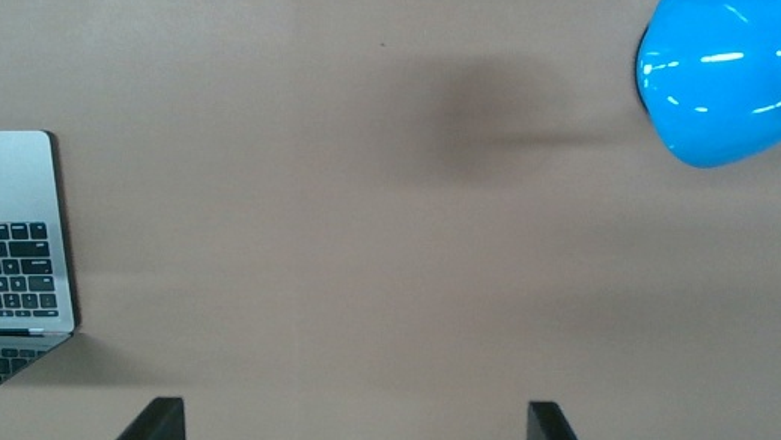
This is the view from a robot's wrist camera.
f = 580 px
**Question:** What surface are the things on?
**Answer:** They are on a plain, smooth greyish-beige surface.

**Question:** What side-to-side motion aligns the claw with the point at <733, 62> in cm? Reply in plain English.
**Answer:** Best guess: 18.9 cm to the right.

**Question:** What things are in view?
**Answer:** A laptop, a shiny blue object and two dark gripper tips

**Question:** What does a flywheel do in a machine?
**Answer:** It stores rotational energy and helps keep the machine's speed steady.

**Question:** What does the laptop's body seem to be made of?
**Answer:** Silver-coloured metal

